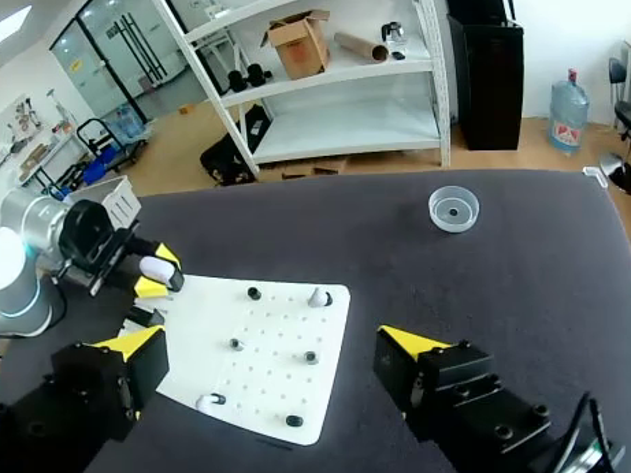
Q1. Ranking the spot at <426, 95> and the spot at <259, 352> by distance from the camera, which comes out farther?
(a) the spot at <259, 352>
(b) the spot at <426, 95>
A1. b

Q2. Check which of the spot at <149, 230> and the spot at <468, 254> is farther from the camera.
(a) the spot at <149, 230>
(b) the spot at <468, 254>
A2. a

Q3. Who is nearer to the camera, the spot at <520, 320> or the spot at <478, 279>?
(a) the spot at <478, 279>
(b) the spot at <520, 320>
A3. b

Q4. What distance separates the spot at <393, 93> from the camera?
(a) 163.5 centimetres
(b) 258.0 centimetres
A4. a

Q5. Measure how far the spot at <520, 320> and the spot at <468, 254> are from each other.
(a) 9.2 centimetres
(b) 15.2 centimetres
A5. a

